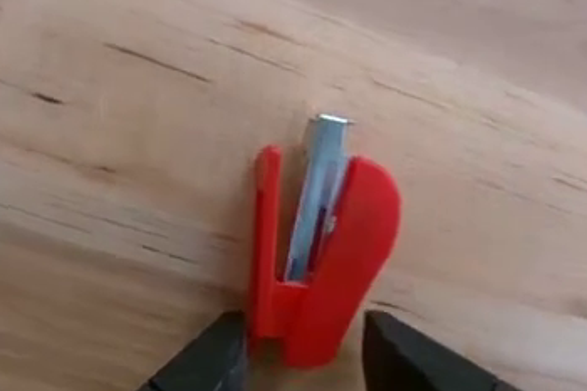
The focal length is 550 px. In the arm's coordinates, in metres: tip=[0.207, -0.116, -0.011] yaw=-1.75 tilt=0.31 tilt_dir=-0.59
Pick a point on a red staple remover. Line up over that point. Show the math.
Red staple remover: pixel (304, 311)
Going straight down, the gripper lands at: (314, 332)
Gap right in the picture ≈ -0.003 m
Gap up in the picture ≈ 0.005 m
Picture right, in the arm's axes = (cos(yaw), sin(yaw)) = (cos(-1.75), sin(-1.75)) = (-0.178, -0.984)
Picture up, in the arm's axes = (-sin(yaw), cos(yaw)) = (0.984, -0.178)
Move = gap right · picture right + gap up · picture up = -0.003 · (-0.178, -0.984) + 0.005 · (0.984, -0.178) = (0.005, 0.002) m
Target = tip + move = (0.207, -0.116) + (0.005, 0.002) = (0.212, -0.114) m
Distance to move = √(0.005² + 0.002²) = 0.005 m
Lined up before the move (within 0.02 m)? 0.005 < 0.02, so yes
